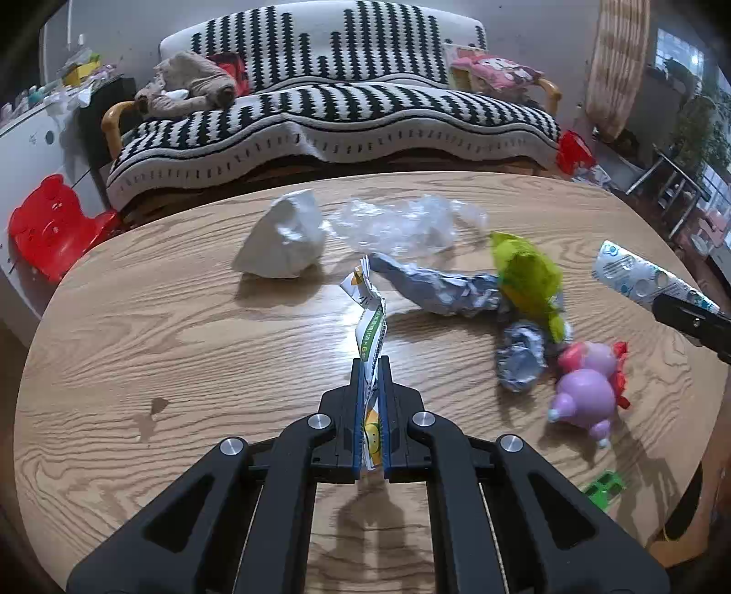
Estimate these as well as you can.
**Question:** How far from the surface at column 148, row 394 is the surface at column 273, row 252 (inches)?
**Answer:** Roughly 6.2 inches.

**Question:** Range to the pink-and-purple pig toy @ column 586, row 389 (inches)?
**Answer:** The camera is 5.4 inches from the pink-and-purple pig toy @ column 586, row 389.

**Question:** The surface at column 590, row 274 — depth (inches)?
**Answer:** It's about 10.3 inches away.

